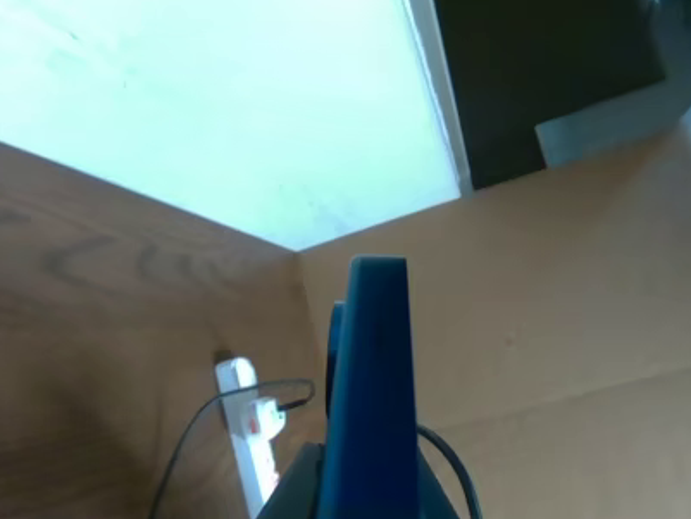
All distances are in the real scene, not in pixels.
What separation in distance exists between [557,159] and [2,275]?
0.893m

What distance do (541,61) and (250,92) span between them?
0.527m

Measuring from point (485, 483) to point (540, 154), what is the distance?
2.004 ft

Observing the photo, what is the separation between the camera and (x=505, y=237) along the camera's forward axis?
1.030m

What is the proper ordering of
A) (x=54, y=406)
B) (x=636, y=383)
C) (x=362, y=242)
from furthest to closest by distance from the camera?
(x=362, y=242), (x=636, y=383), (x=54, y=406)

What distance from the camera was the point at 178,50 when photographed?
0.428m

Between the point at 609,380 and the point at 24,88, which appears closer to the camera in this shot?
the point at 24,88

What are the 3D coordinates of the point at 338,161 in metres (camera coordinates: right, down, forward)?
(-0.008, -0.123, 0.707)

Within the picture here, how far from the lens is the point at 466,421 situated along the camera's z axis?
1016mm

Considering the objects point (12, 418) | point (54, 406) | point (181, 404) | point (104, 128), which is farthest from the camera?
point (181, 404)

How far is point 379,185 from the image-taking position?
848 mm

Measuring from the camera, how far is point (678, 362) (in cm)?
91.8

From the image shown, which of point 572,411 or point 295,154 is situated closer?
point 295,154

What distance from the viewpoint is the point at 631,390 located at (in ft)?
3.072

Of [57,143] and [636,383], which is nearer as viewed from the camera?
[57,143]

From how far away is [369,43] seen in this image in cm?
47.5

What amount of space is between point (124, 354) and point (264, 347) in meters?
0.344

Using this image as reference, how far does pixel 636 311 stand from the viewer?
37.26 inches

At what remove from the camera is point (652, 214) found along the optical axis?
3.128 ft

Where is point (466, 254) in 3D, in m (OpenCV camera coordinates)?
(0.228, -0.009, 1.051)

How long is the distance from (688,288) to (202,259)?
79.3 centimetres

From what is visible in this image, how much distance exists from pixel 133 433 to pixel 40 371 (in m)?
0.121

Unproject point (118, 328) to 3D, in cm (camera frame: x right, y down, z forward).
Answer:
(-22.6, 6.9, 56.3)
